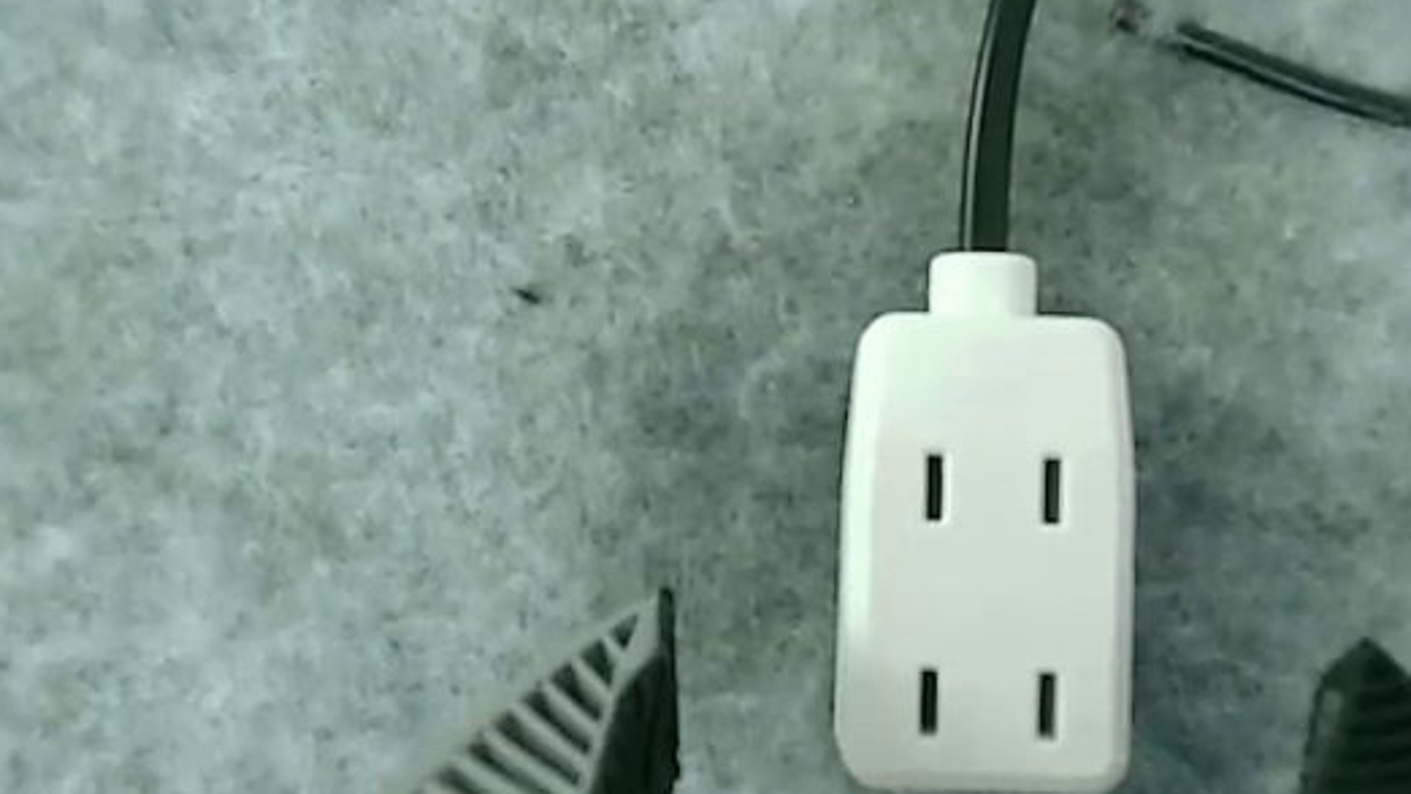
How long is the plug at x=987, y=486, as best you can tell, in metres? I make the plug at x=987, y=486 about 0.052 m.
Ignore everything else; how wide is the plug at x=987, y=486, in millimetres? It's about 28 mm across.
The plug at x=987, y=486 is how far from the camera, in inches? Its depth is about 4.7 in.
